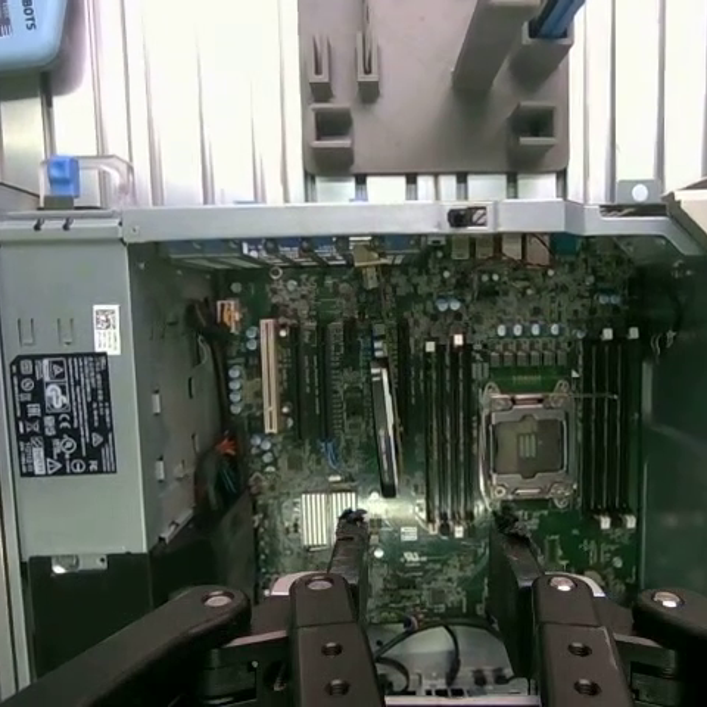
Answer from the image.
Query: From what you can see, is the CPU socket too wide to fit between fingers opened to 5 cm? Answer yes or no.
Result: yes
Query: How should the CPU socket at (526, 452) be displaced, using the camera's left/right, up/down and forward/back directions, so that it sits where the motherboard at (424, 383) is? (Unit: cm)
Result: 8.0 cm left, 5.5 cm up, 0.8 cm back
